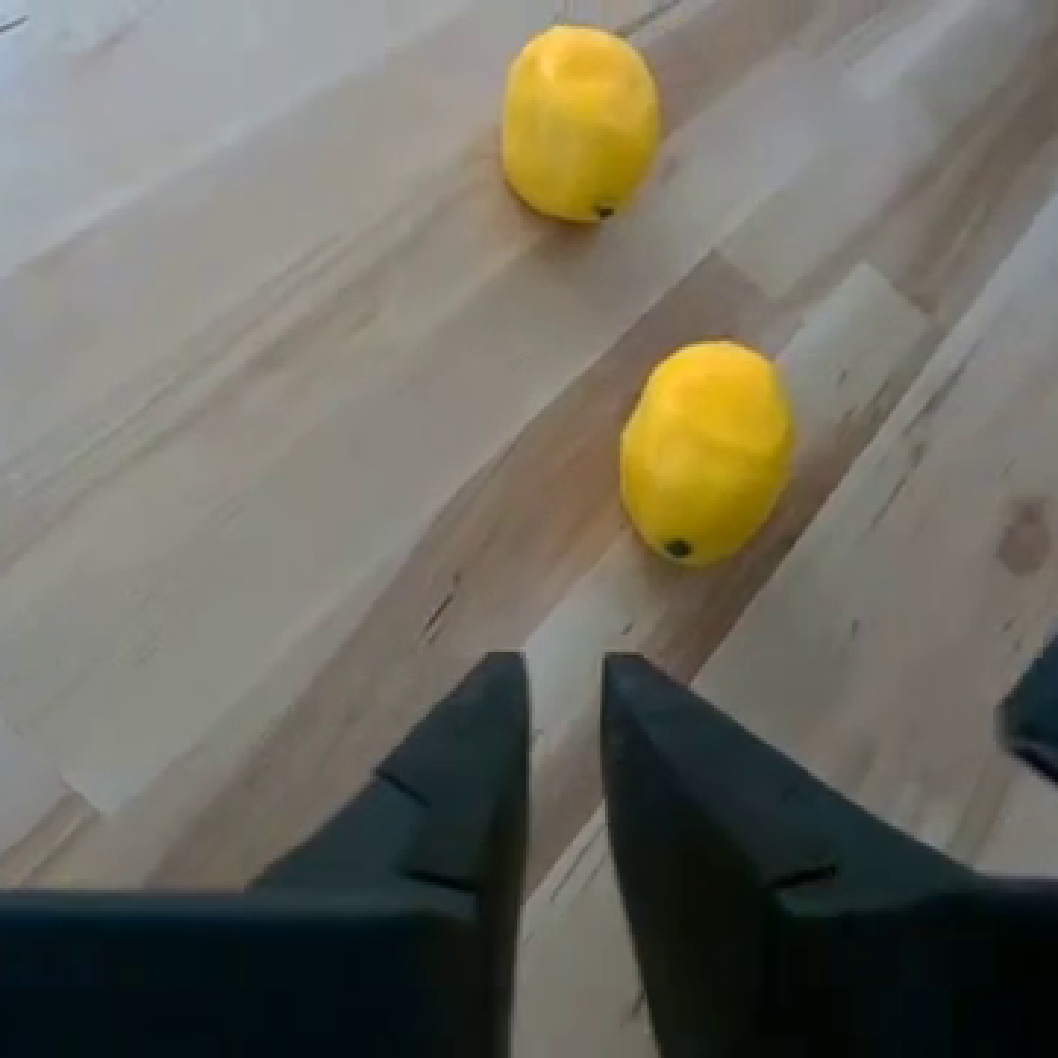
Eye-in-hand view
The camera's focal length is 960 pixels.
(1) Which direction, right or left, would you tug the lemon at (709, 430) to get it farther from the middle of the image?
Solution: right
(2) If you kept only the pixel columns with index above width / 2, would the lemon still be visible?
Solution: yes
